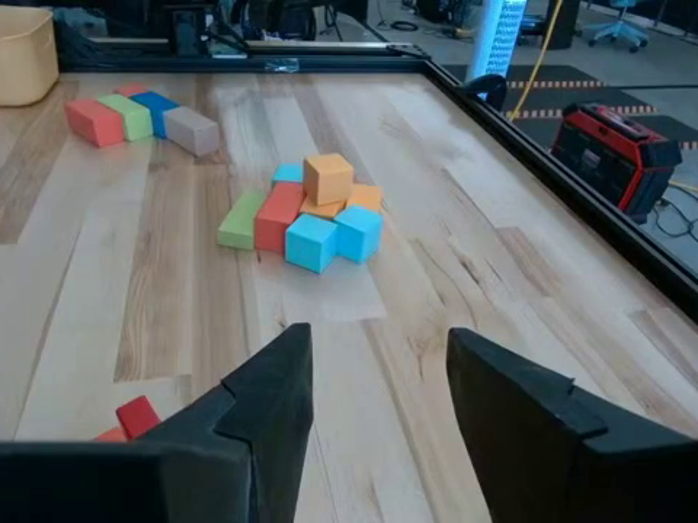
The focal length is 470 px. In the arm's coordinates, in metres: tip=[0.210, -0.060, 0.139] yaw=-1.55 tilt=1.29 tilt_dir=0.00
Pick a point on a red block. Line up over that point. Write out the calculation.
Red block: pixel (278, 212)
Going straight down, the gripper lands: below the picture
Offset right in the picture ≈ -0.049 m
Offset up in the picture ≈ 0.238 m
Picture right, in the arm's axes = (cos(yaw), sin(yaw)) = (cos(-1.55), sin(-1.55)) = (0.021, -1.000)
Picture up, in the arm's axes = (-sin(yaw), cos(yaw)) = (1.000, 0.021)
Move = offset right × picture right + offset up × picture up = -0.049 × (0.021, -1.000) + 0.238 × (1.000, 0.021) = (0.237, 0.054) m
Target = tip + move = (0.210, -0.060) + (0.237, 0.054) = (0.447, -0.006) m
Length of the move = √(0.237² + 0.054²) = 0.243 m
Lined up before moving (within 0.02 m)? 0.243 ≥ 0.02, so no
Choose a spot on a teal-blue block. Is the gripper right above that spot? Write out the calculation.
Teal-blue block: pixel (310, 233)
Going straight down, the gripper lands: below the picture
Offset right in the picture ≈ -0.024 m
Offset up in the picture ≈ 0.216 m
Picture right, in the arm's axes = (cos(yaw), sin(yaw)) = (cos(-1.55), sin(-1.55)) = (0.021, -1.000)
Picture up, in the arm's axes = (-sin(yaw), cos(yaw)) = (1.000, 0.021)
Move = offset right × picture right + offset up × picture up = -0.024 × (0.021, -1.000) + 0.216 × (1.000, 0.021) = (0.215, 0.029) m
Target = tip + move = (0.210, -0.060) + (0.215, 0.029) = (0.425, -0.031) m
Length of the move = √(0.215² + 0.029²) = 0.217 m
Lined up (within 0.02 m)? 0.217 ≥ 0.02, so no
